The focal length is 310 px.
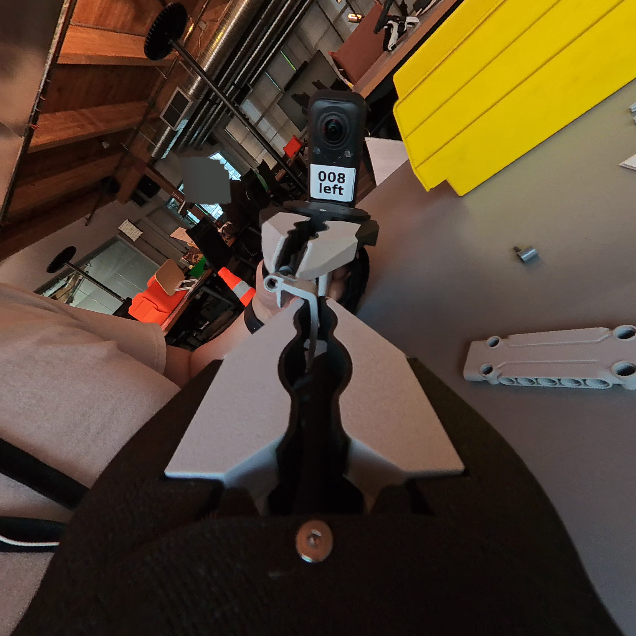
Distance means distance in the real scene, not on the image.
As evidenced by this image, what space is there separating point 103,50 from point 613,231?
5681 mm

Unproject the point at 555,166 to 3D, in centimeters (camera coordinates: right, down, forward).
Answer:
(16.8, -10.7, 22.0)

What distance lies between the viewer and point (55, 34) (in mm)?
2282

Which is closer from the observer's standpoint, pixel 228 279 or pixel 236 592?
pixel 236 592

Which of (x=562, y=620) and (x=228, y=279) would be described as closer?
(x=562, y=620)

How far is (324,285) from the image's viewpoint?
0.20 meters

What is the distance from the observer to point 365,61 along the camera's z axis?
2274mm

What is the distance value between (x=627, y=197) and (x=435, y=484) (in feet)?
0.64

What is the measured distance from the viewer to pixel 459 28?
352 millimetres

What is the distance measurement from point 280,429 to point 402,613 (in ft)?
0.13

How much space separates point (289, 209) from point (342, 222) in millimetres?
52

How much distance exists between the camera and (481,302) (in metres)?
0.19

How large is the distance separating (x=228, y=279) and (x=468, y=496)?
5.091 feet

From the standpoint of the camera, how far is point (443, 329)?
19.8 centimetres

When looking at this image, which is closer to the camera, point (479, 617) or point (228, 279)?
point (479, 617)

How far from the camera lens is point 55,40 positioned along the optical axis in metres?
2.37

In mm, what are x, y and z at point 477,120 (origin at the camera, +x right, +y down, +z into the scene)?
(123, -153, 243)

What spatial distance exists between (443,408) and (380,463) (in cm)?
2.4

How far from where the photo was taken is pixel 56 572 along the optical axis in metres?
0.05

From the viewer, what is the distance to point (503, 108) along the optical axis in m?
0.24

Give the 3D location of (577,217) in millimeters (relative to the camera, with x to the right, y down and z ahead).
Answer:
(148, -58, 178)
